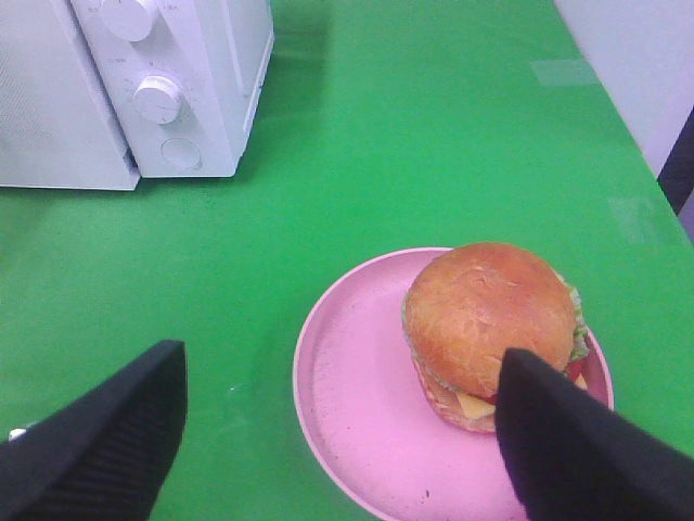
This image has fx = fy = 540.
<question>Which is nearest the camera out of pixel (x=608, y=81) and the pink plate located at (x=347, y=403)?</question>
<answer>pink plate located at (x=347, y=403)</answer>
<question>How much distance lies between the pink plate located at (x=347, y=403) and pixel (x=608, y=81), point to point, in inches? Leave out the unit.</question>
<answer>20</answer>
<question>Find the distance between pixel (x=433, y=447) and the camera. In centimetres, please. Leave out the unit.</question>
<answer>35</answer>
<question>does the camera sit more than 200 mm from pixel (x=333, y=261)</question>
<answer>Yep</answer>
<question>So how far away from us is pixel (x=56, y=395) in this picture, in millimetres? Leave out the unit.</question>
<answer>393</answer>
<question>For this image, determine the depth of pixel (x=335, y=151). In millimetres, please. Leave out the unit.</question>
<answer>575</answer>
